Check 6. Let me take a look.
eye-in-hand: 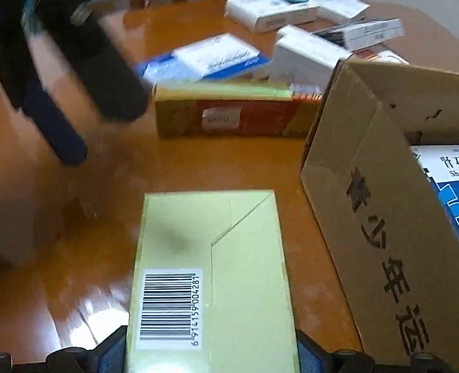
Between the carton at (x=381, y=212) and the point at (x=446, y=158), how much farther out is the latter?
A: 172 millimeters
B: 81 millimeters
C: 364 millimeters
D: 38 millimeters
B
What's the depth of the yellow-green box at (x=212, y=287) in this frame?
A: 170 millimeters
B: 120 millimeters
B
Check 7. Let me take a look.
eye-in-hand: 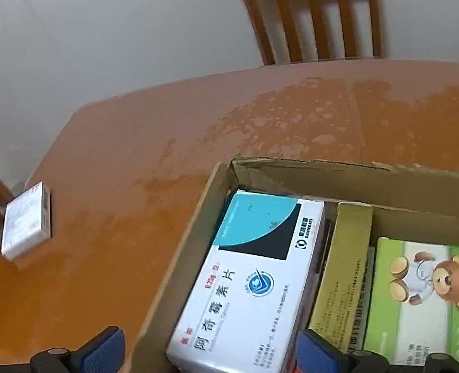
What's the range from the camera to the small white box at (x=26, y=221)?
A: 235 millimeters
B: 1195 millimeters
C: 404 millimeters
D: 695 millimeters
C
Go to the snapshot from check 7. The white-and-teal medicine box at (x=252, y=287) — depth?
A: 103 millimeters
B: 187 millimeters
B
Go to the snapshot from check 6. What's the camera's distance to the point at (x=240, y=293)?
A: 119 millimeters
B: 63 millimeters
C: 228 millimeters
A
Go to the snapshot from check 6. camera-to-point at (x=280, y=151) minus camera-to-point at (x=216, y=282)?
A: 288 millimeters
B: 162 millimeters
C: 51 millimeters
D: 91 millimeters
B
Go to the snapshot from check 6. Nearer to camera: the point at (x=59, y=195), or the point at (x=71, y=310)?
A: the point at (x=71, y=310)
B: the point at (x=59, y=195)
A
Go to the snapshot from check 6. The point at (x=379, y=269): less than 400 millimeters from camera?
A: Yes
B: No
A
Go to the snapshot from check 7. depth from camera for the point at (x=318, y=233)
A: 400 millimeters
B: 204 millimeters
B
